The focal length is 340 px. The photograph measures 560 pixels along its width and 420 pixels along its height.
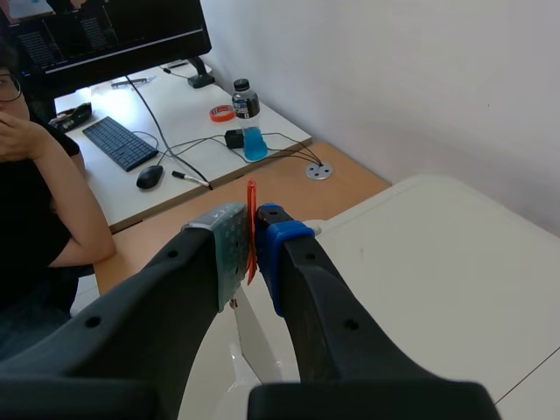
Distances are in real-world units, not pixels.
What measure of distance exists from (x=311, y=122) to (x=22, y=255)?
0.799 m

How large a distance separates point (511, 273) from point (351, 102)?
0.579 meters

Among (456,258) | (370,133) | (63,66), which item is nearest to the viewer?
(456,258)

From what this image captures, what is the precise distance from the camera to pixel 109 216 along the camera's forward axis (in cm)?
87.8

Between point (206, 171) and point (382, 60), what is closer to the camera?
point (382, 60)

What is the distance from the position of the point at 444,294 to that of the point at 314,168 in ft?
2.019

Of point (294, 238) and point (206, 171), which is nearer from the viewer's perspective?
point (294, 238)

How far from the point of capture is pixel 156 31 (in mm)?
1134

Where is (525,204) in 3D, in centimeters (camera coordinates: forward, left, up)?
(57.3, -40.7, 0.6)

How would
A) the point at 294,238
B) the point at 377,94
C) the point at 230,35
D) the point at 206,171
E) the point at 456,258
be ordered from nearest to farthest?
1. the point at 294,238
2. the point at 456,258
3. the point at 377,94
4. the point at 206,171
5. the point at 230,35

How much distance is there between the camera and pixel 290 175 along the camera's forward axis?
36.94 inches

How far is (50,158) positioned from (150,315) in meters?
0.781

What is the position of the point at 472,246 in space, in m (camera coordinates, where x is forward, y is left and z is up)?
(0.419, -0.232, -0.047)

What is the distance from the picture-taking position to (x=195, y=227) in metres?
0.102

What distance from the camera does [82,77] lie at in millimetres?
1104

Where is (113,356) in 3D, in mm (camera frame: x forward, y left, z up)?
(60, 31, -26)

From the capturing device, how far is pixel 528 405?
0.951 feet

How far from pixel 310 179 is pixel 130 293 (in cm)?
85.4

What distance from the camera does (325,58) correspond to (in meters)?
0.857

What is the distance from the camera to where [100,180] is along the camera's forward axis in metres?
1.009

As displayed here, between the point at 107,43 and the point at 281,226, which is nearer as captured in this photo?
the point at 281,226

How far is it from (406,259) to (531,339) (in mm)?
144

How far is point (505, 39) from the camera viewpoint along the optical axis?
0.485 metres
